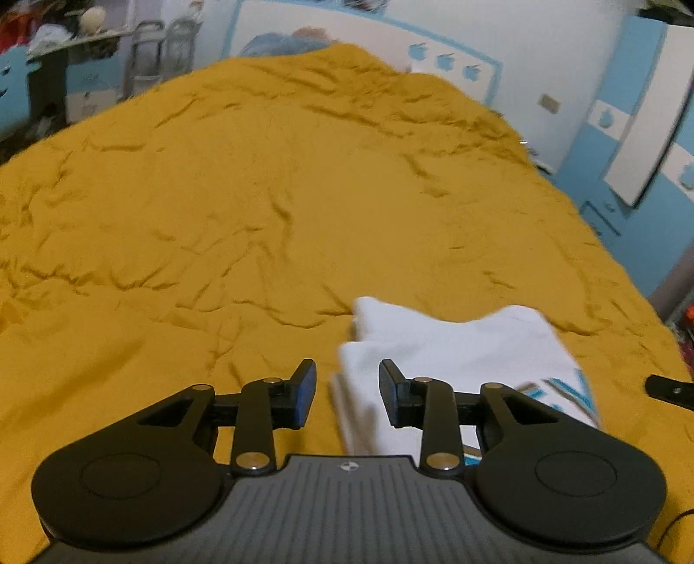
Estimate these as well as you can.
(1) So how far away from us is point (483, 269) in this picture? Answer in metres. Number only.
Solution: 0.451
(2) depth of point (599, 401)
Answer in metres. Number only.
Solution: 0.298
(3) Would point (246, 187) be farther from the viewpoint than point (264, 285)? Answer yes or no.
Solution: yes
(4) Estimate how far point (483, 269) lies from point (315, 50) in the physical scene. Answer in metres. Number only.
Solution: 1.318
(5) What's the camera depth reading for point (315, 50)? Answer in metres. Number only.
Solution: 1.164
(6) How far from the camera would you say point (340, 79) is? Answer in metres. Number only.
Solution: 1.131
